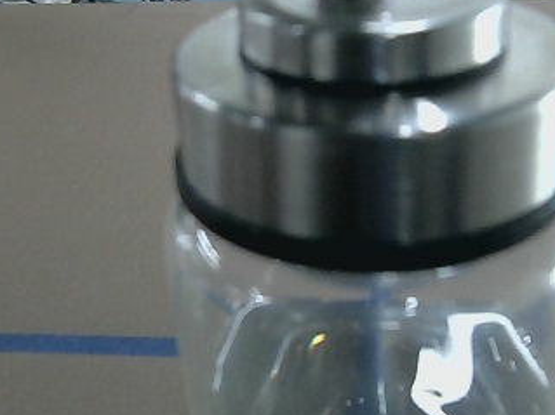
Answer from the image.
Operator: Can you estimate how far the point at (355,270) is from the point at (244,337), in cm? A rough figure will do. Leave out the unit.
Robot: 5
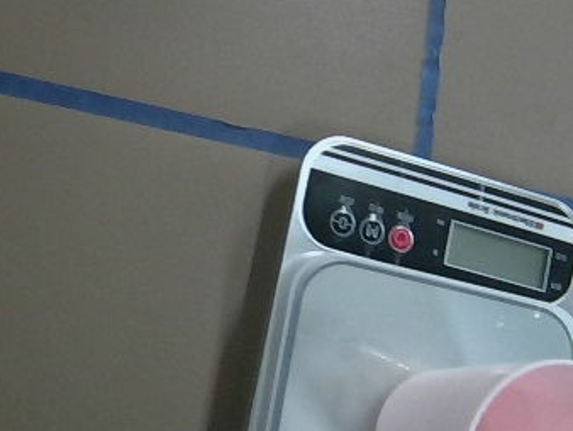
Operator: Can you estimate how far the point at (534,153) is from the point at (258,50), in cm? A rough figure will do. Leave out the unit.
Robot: 15
